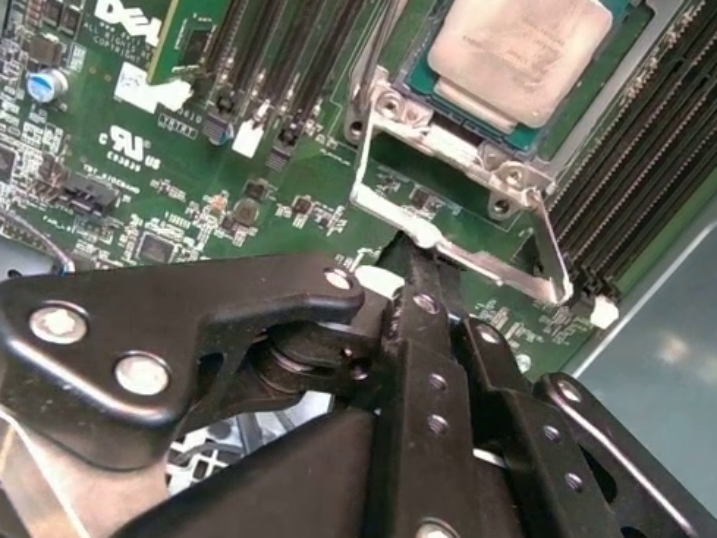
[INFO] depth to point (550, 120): 183 millimetres
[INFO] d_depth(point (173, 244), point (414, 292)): 86 millimetres
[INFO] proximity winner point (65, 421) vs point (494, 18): point (65, 421)
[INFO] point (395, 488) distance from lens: 66 millimetres
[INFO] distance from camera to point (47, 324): 69 millimetres
